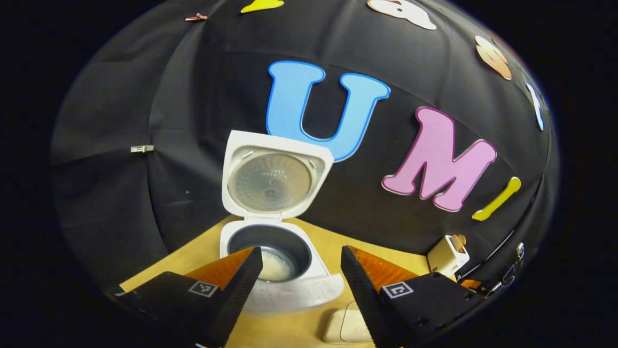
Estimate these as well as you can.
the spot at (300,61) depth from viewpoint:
38 centimetres
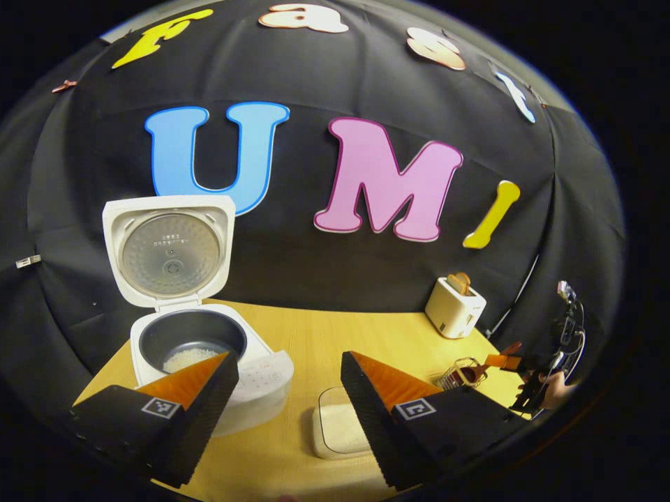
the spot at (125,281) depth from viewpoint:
27 centimetres
